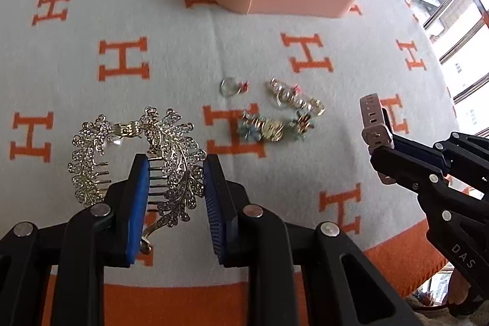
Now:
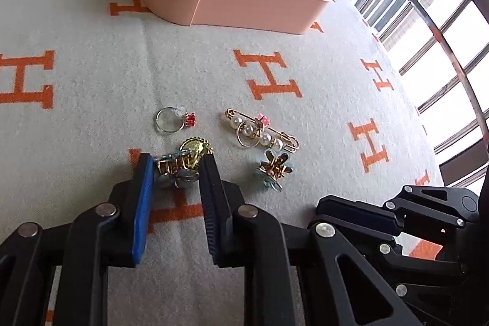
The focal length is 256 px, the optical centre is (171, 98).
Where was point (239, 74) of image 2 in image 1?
[284, 52]
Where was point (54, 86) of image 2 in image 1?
[149, 63]
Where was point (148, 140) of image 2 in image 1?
[215, 100]
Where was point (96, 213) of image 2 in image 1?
on the gripper
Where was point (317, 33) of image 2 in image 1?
[355, 15]
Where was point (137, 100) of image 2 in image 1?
[208, 72]
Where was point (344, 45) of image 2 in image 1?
[381, 27]
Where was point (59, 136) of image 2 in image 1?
[155, 97]
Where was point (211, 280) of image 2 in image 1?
[250, 199]
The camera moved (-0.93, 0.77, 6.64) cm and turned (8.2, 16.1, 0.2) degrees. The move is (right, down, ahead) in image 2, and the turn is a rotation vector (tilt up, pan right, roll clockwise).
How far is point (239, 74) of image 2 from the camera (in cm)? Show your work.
Match in image 1: (284, 52)
Lens distortion: too large to triangulate
Depth ≈ 17.6 cm
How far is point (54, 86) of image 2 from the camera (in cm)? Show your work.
Match in image 1: (149, 63)
Lens distortion: too large to triangulate
Depth ≈ 14.3 cm
